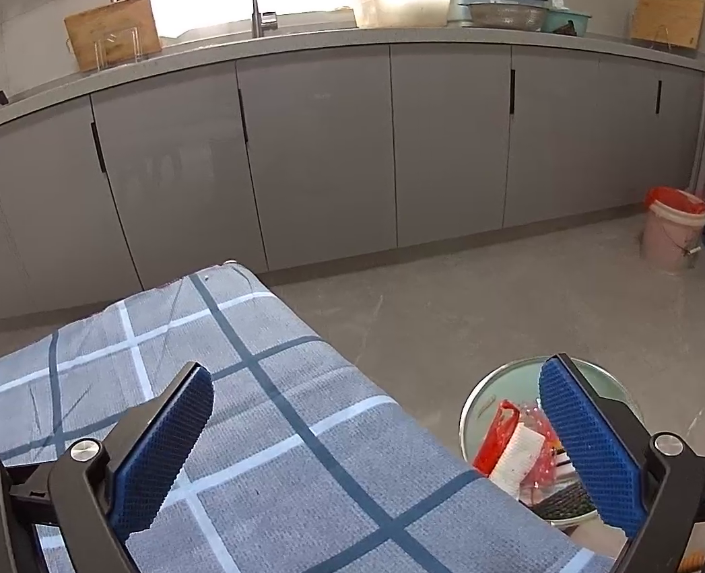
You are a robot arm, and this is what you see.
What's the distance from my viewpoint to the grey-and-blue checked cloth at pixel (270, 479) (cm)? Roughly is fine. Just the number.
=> 28
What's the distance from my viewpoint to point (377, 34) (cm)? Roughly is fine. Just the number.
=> 97
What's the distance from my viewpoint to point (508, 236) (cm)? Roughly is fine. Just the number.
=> 147
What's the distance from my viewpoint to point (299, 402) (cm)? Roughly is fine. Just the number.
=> 34
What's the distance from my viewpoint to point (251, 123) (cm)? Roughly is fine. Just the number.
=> 104
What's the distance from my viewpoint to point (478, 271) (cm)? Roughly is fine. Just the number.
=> 135
